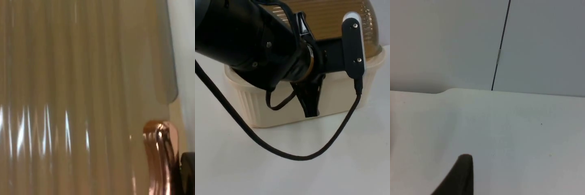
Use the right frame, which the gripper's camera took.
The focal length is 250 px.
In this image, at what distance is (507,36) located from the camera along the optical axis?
582mm

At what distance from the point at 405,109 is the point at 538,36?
0.37 m

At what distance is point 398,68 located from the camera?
644 millimetres

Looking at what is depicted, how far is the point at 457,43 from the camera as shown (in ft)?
1.94

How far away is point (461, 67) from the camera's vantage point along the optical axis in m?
0.65

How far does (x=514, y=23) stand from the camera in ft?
1.83

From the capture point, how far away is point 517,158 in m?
0.56

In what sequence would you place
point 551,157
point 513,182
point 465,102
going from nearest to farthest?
point 513,182
point 551,157
point 465,102

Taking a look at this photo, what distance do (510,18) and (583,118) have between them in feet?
1.10

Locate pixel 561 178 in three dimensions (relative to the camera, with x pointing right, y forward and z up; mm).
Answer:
(160, 538, -177)

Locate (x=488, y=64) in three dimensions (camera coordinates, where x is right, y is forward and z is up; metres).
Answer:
(0.002, 0.641, 0.085)

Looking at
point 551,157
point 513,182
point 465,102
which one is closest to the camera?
point 513,182

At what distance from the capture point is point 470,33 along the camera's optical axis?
57.3 cm

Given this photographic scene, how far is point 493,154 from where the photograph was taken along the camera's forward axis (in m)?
0.56

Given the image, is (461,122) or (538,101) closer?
(461,122)

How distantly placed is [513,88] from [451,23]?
25.7 cm

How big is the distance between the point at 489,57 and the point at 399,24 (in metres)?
0.22

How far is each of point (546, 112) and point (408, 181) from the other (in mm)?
388

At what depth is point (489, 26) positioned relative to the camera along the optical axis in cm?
56.3

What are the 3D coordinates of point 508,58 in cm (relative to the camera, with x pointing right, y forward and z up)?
(5.2, 63.0, 9.8)

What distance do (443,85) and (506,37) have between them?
8.85 inches

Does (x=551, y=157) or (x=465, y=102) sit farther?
(x=465, y=102)

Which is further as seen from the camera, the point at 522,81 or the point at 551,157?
the point at 522,81
